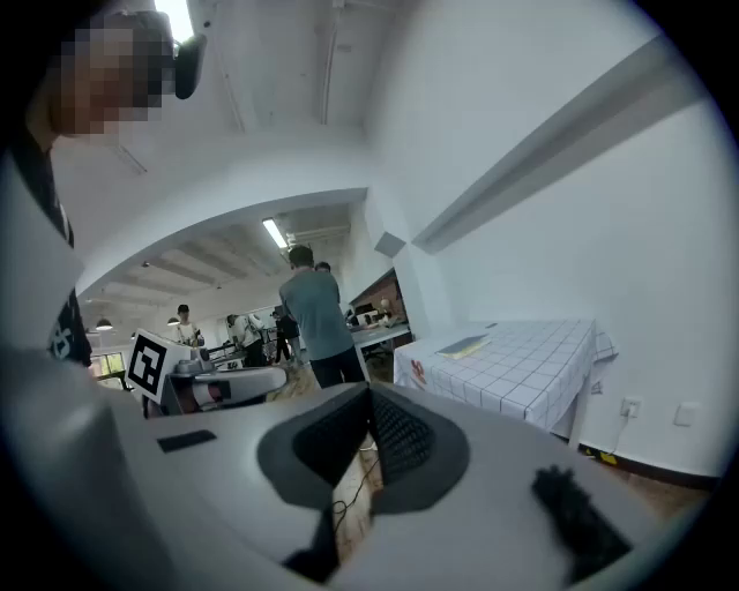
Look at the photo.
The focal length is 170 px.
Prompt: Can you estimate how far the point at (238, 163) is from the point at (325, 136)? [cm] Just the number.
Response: 99

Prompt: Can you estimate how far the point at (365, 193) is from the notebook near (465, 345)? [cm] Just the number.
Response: 163

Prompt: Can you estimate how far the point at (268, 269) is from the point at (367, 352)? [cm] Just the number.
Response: 483

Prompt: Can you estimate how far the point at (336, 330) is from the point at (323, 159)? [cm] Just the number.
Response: 168

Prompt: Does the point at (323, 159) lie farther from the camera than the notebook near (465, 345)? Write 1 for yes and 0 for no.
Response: 1

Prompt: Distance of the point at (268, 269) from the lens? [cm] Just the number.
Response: 574

